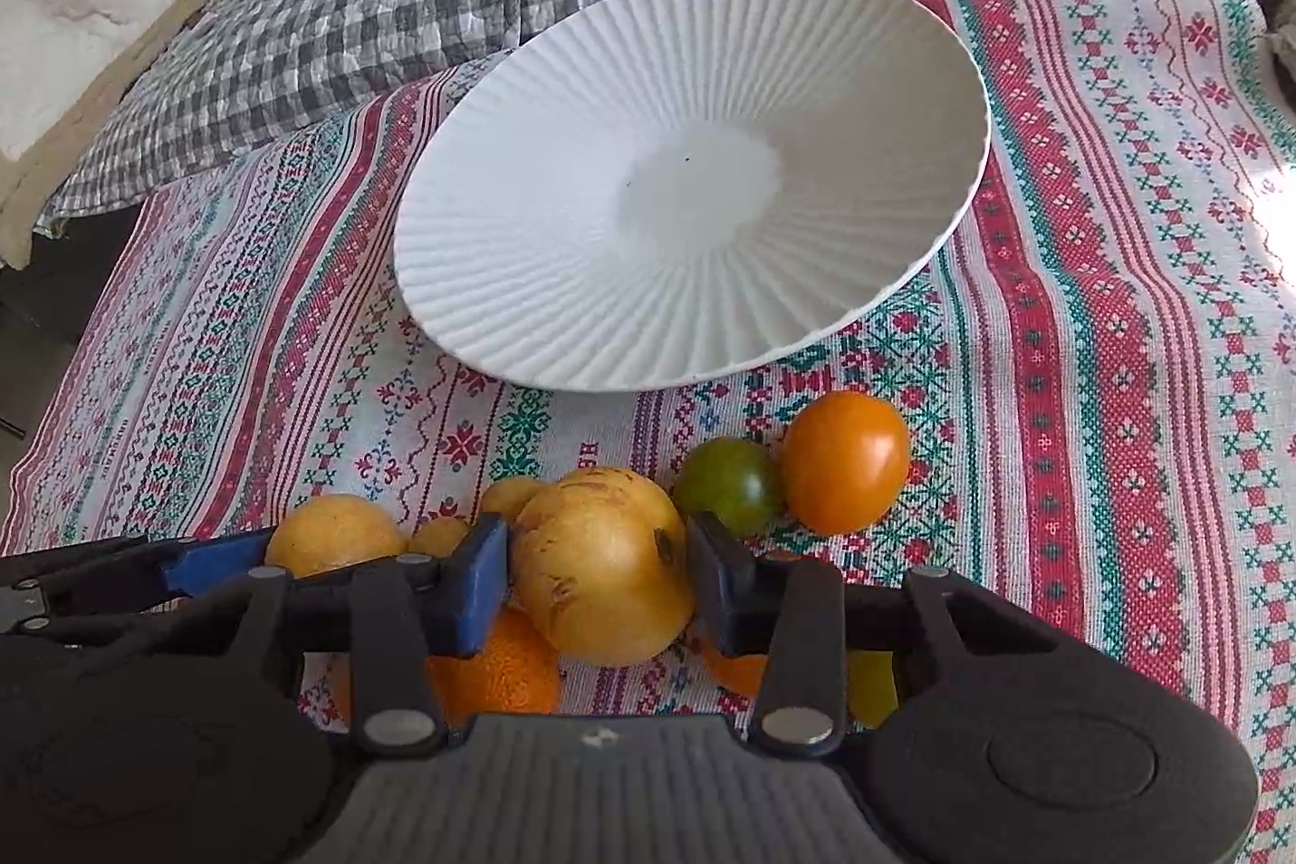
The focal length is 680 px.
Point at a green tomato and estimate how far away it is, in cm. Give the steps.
Pixel: (730, 475)
Opposite edges: (682, 467), (783, 501)
Apparent size = sqrt((783 - 682)^2 + (501 - 467)^2) = 107 px
Actual size: about 2.7 cm
Distance = focal length * actual size / apparent size = 680 * 2.7 / 107 = 17.2 cm
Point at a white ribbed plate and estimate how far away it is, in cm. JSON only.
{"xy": [715, 165], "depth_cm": 24.3}
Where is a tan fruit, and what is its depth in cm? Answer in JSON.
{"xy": [328, 532], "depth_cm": 18.2}
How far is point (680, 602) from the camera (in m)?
0.131
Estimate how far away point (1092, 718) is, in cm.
4.7
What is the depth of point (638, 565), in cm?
12.8
